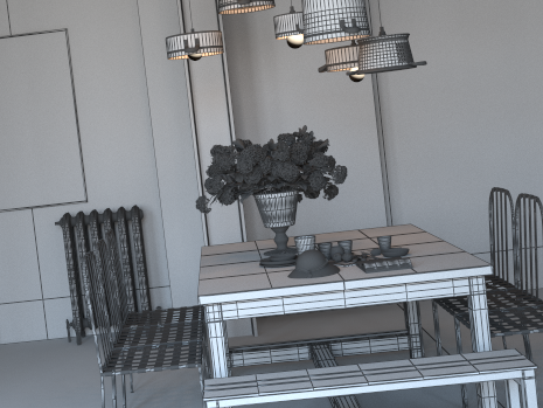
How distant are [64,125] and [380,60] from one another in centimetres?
343

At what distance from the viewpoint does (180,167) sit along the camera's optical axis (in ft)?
25.2

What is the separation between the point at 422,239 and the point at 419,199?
252 cm

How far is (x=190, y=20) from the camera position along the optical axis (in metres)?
7.17

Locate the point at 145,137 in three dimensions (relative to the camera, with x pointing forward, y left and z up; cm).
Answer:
(784, 96, 51)

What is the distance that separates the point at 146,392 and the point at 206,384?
1956mm

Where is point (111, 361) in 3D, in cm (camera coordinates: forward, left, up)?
(480, 75, -74)

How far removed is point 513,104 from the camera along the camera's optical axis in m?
7.97

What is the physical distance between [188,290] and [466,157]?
91.0 inches

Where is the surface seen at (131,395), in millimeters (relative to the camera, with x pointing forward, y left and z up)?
(5981, 812, -1111)

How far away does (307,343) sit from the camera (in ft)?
20.3

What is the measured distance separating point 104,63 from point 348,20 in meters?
3.47

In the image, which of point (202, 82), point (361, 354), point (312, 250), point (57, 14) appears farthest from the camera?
point (57, 14)

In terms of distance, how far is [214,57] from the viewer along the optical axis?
7.20m

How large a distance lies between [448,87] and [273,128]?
4.46 feet

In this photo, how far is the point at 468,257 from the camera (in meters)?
4.71

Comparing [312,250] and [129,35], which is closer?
[312,250]

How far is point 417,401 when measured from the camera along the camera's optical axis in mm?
5376

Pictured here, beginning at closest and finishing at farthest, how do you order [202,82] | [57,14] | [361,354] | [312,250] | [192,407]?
[312,250] → [192,407] → [361,354] → [202,82] → [57,14]

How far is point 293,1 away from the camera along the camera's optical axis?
7652 mm

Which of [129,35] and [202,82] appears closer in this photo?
[202,82]

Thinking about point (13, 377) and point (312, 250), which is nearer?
point (312, 250)

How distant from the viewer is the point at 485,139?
7986mm
